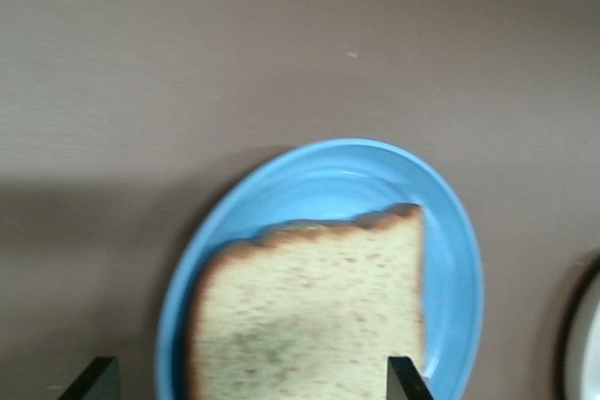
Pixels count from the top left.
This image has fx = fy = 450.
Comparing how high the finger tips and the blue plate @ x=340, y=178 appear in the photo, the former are lower.
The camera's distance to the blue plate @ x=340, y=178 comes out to 9.9 inches.
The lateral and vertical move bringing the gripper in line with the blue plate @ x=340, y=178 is 1.7 inches right and 2.5 inches up.
